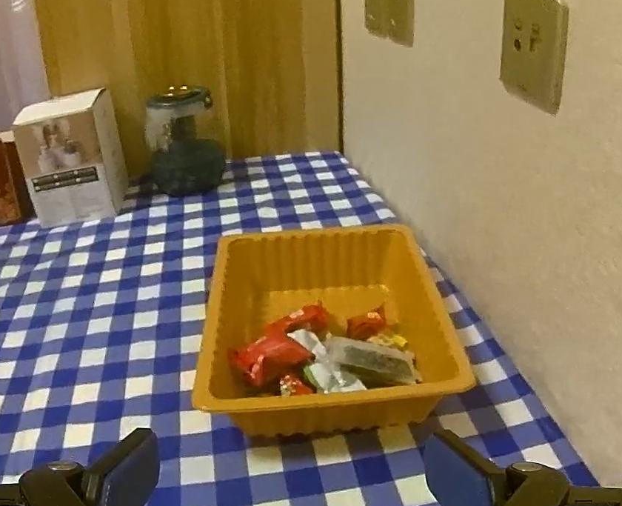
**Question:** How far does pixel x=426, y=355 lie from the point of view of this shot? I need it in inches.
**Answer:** 19.3 inches

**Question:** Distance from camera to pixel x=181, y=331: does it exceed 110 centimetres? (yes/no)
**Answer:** no

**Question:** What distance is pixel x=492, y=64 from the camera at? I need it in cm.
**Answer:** 48.2 centimetres

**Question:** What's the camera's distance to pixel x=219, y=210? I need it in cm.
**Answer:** 83.5 centimetres

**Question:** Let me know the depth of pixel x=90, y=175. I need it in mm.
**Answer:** 801 millimetres

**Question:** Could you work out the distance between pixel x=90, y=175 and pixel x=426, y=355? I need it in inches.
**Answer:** 22.9 inches

